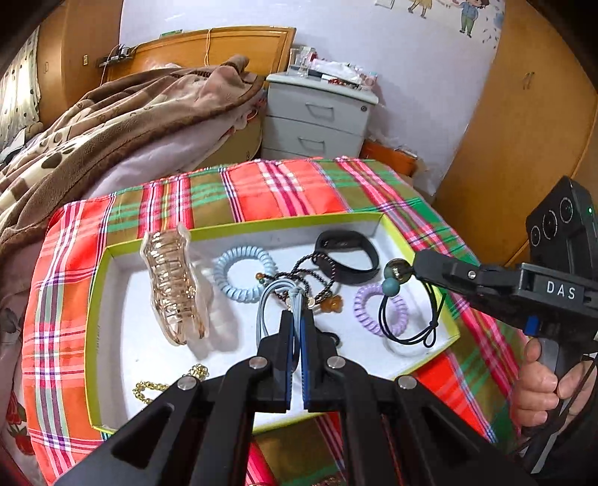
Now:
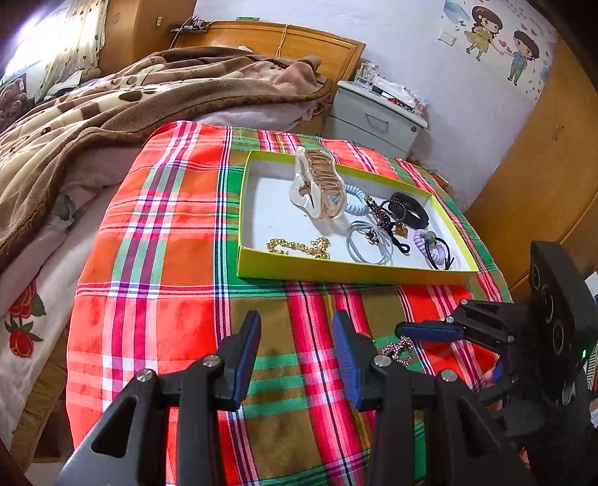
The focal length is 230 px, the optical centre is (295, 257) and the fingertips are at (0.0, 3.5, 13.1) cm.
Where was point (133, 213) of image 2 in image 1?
[35, 355]
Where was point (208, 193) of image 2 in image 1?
[82, 316]
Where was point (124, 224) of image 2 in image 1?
[32, 369]
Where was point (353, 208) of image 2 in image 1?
[245, 294]
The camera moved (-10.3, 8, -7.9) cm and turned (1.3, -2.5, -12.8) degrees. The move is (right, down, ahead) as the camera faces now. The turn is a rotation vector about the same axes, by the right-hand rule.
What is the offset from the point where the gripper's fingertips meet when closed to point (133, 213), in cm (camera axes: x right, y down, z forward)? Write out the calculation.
Match in image 1: (35, 355)
Lens distortion: too large to triangulate
Depth by eye ≈ 17.6 cm
Right of the camera ≈ -15.3 cm
Down from the camera ≈ -4.2 cm
From the fingertips = (right, down, depth) - fingertips = (-15.3, -4.2, 17.6) - (0.0, 3.5, 13.1) = (-15.3, -7.7, 4.5) cm
If I closed now, would that point be between the fingertips? no
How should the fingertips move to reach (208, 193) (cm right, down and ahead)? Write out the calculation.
Match in image 1: (82, 316)
Lens distortion: too large to triangulate
Depth by eye ≈ 21.9 cm
Right of the camera ≈ -9.0 cm
Down from the camera ≈ -6.6 cm
From the fingertips = (right, down, depth) - fingertips = (-9.0, -6.6, 21.9) - (0.0, 3.5, 13.1) = (-9.0, -10.1, 8.8) cm
If I closed now, would that point be between the fingertips? no
